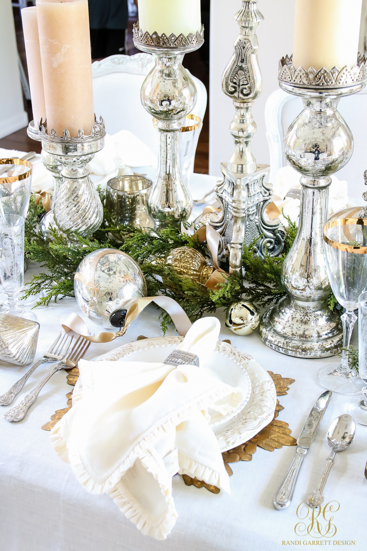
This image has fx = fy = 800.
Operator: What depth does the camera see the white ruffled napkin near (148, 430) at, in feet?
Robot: About 3.6 feet.
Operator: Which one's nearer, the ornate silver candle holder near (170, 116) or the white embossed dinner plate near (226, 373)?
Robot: Going with the white embossed dinner plate.
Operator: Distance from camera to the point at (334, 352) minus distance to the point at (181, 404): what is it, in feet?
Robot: I'd say 0.8 feet.
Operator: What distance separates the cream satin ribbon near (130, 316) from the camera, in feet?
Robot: 4.6 feet.
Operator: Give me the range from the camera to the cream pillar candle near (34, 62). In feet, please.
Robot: Estimated at 5.3 feet.
